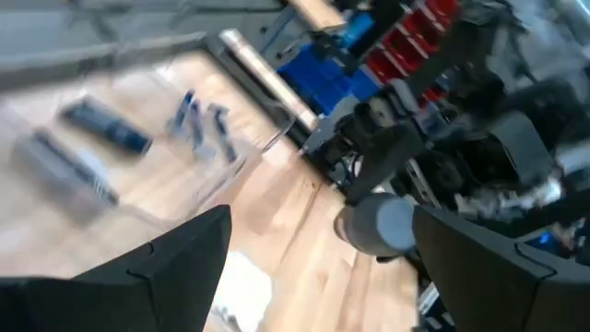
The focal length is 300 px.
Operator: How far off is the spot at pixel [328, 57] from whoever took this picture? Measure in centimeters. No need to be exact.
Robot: 234 centimeters
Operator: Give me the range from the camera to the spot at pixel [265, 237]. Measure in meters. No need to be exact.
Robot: 0.47 meters
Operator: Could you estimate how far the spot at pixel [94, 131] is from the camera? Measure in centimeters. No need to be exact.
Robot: 37 centimeters
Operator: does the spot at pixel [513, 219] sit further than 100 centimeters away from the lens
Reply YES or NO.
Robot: NO
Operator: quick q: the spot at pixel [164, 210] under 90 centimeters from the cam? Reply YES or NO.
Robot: YES
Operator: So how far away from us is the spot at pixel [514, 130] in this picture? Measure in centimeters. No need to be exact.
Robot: 21 centimeters
